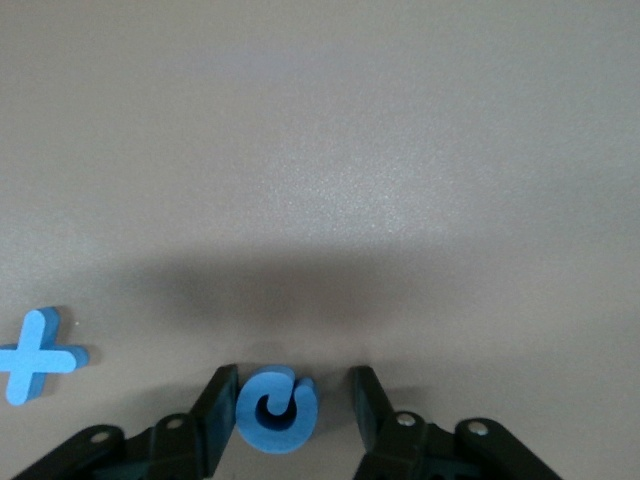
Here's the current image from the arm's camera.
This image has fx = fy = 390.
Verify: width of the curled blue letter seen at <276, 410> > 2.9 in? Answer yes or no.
no
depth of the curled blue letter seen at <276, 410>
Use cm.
14.2
